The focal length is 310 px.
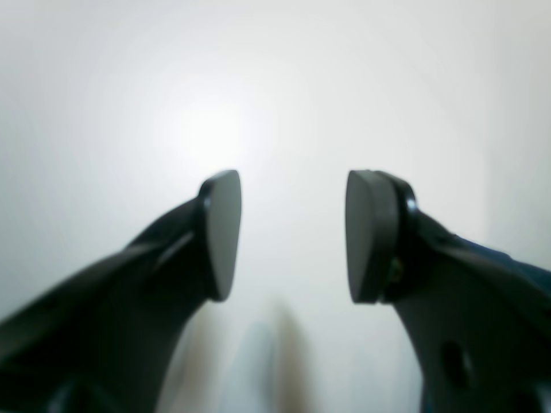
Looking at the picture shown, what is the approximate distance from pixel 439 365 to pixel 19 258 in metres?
0.188

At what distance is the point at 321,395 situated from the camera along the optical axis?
173 mm

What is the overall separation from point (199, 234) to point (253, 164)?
0.125 m

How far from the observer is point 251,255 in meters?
0.187

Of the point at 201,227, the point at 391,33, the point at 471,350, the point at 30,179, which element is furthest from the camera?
the point at 391,33

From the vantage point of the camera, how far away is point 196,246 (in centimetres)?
8.5

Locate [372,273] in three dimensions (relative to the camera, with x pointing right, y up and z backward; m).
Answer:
(0.027, -0.019, -0.085)

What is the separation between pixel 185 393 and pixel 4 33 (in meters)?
0.227

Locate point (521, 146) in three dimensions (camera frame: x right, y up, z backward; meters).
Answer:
(0.229, 0.056, -0.273)

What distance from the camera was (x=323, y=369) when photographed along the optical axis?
177mm

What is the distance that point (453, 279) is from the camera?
0.066 meters

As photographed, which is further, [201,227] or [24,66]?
[24,66]

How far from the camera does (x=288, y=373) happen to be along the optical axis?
0.172m

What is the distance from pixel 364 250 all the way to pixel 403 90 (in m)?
0.218

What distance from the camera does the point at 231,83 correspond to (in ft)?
0.713

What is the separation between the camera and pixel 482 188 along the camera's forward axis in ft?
0.808

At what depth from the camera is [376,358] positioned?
18.6 centimetres

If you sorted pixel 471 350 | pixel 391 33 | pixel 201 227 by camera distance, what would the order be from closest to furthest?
pixel 471 350
pixel 201 227
pixel 391 33

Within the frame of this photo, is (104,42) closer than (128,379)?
No

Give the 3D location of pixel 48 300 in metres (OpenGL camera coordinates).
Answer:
(-0.041, -0.017, -0.059)

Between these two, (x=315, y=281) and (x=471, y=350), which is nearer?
(x=471, y=350)

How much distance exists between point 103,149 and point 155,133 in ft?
0.098

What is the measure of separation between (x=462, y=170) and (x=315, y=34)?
0.162m
